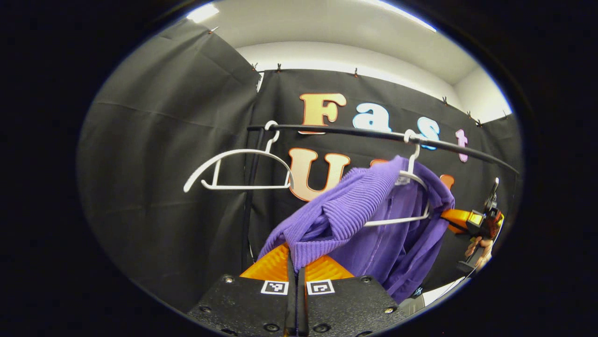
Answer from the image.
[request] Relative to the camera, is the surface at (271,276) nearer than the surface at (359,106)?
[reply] yes
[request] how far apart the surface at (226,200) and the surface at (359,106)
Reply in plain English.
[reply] Roughly 1070 mm.
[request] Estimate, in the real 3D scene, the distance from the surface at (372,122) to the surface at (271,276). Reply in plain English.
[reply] Close to 945 mm.
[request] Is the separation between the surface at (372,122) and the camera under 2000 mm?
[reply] yes
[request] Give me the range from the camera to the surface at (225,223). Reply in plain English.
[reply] 805 mm or so.
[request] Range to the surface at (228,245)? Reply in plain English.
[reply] 803 mm from the camera.
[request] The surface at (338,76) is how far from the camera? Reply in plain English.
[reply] Depth: 872 mm.
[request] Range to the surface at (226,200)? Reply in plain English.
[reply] Approximately 821 mm.
